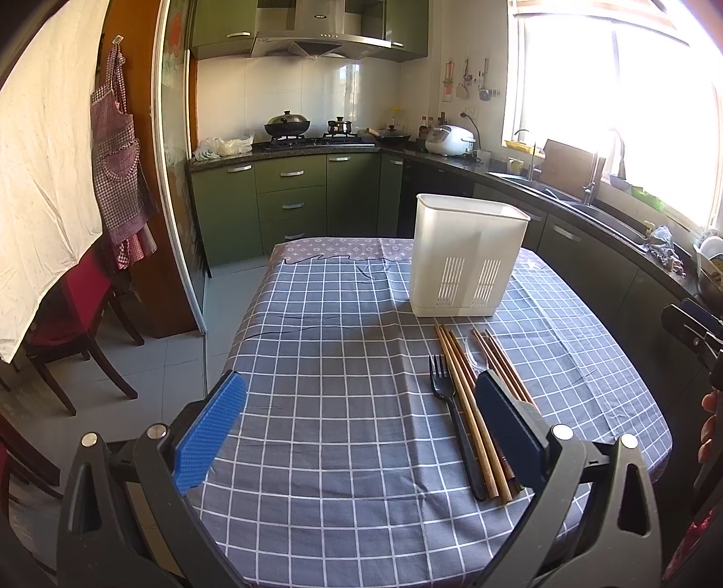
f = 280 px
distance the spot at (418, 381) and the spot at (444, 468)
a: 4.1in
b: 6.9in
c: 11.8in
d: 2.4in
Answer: a
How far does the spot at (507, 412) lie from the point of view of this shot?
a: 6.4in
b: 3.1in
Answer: b
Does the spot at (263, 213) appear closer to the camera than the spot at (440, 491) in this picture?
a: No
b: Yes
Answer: a
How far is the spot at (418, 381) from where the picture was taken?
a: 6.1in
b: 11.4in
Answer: b
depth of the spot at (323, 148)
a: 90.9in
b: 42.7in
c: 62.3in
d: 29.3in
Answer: c
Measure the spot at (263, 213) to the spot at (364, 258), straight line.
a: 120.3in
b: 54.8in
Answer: b
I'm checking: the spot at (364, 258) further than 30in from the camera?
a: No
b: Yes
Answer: a
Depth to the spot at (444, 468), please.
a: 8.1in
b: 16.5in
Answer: a
